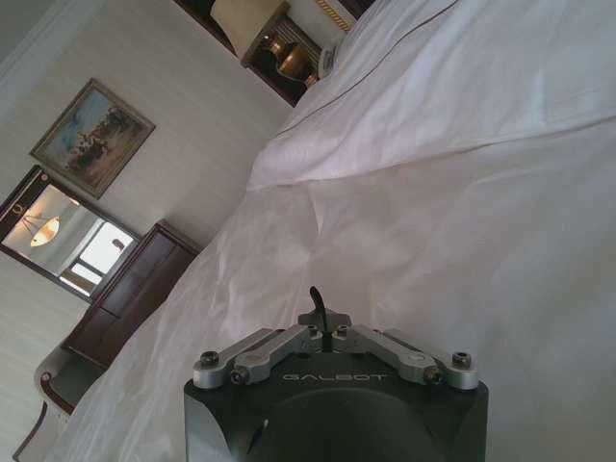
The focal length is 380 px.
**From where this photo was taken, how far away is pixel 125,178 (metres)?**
Around 3.114 metres.

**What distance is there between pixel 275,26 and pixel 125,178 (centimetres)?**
180.6 centimetres

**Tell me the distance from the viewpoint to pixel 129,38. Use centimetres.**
Close to 302.0 centimetres.

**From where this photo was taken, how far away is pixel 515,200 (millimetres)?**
About 230 millimetres.

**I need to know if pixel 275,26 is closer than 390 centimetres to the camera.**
yes

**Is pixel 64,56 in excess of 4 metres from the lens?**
no

